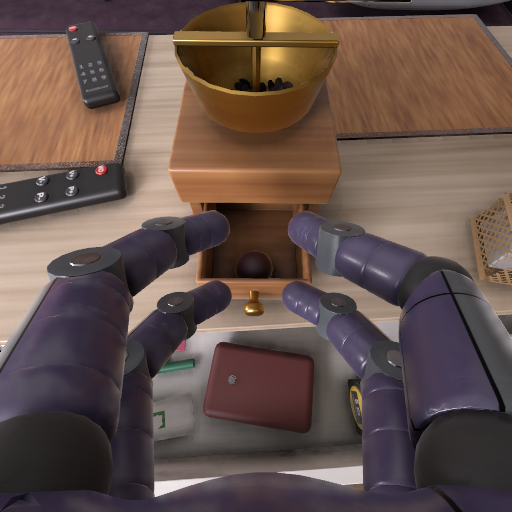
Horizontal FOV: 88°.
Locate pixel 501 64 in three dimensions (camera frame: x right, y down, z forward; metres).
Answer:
(0.367, -0.286, 0.392)

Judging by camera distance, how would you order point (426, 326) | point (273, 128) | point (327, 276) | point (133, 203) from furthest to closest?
point (133, 203)
point (327, 276)
point (273, 128)
point (426, 326)

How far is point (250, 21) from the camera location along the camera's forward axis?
0.15 m

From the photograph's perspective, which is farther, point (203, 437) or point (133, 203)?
point (203, 437)

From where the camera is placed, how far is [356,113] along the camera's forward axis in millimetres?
345

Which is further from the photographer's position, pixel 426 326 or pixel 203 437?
pixel 203 437

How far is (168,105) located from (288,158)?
0.854ft

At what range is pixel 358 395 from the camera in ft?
1.16

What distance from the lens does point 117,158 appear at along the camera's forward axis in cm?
30.9

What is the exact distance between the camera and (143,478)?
7.3 cm

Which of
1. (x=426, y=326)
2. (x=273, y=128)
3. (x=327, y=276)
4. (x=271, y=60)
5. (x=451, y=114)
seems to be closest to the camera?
(x=426, y=326)

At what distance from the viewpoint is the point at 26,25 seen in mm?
649

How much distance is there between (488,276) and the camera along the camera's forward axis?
0.25 meters

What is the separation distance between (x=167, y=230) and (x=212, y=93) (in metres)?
0.09

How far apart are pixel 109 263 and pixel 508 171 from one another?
1.388 feet

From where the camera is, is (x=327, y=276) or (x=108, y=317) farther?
(x=327, y=276)

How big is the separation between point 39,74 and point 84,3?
517 mm

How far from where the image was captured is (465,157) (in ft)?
1.04

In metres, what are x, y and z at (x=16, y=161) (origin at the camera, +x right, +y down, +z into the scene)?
(-0.280, -0.110, 0.307)

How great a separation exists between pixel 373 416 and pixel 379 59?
0.49m

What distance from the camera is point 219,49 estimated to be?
0.631 feet

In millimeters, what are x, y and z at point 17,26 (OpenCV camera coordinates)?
(-590, -568, 649)

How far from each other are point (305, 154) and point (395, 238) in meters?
0.15
